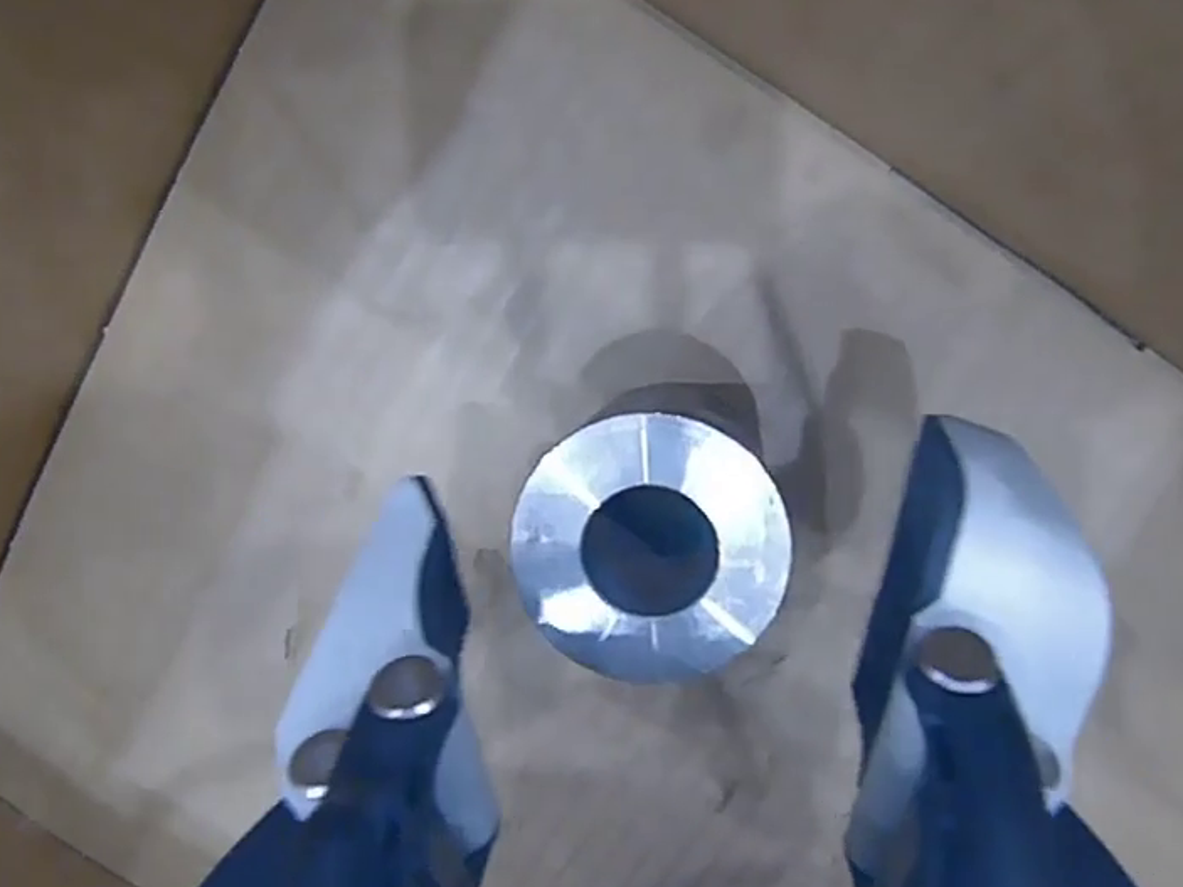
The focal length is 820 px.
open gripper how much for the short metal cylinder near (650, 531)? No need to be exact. Approx. 4 cm
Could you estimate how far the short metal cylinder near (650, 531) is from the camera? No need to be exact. Approx. 12 cm
